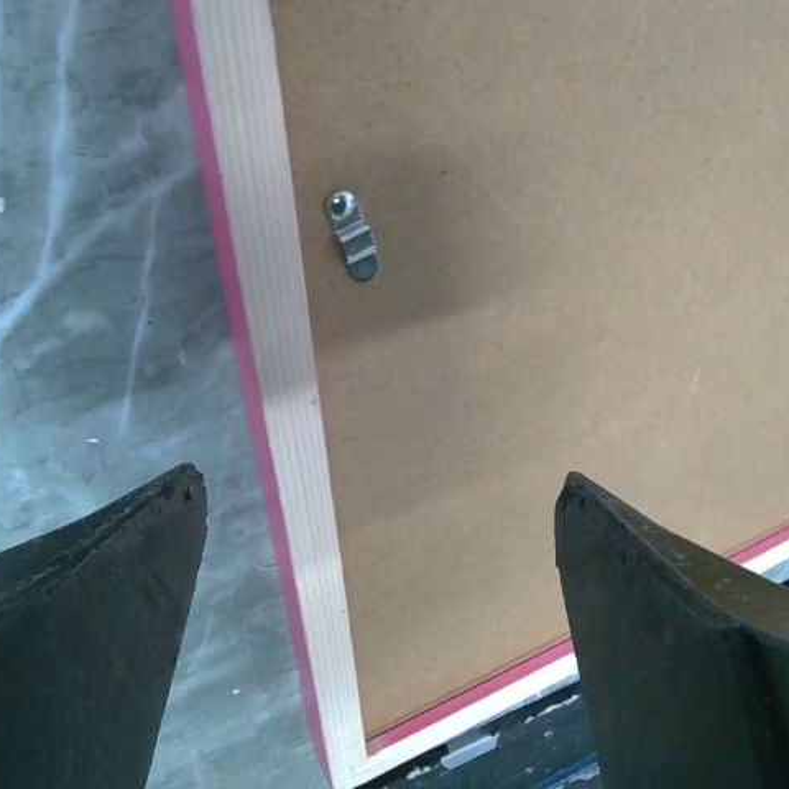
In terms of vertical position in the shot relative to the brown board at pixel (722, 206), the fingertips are further down.
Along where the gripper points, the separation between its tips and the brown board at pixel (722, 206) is 107mm.
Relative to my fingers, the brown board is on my right.
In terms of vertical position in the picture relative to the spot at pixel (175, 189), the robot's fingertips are further down.
